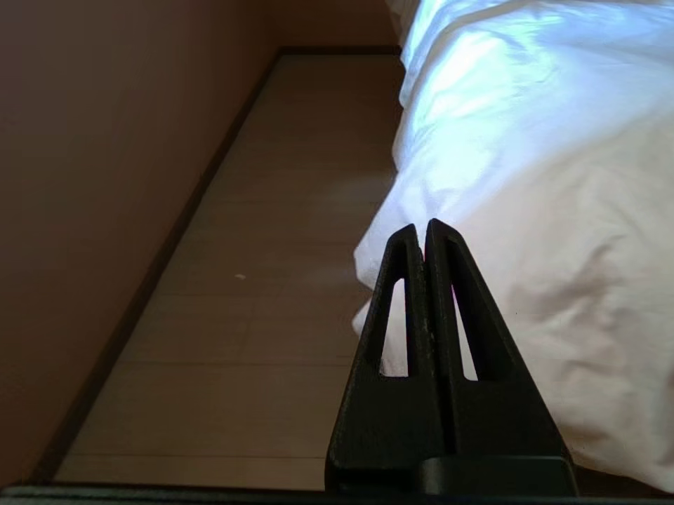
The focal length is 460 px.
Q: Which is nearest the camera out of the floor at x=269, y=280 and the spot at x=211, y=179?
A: The floor at x=269, y=280
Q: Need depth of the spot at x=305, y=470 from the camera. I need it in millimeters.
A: 808 millimeters
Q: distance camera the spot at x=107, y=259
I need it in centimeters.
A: 102.4 centimeters
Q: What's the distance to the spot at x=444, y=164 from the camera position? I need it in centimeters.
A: 50.7 centimeters
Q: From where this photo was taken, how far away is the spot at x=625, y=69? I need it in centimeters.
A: 47.8 centimeters
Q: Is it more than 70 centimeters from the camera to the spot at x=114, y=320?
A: Yep
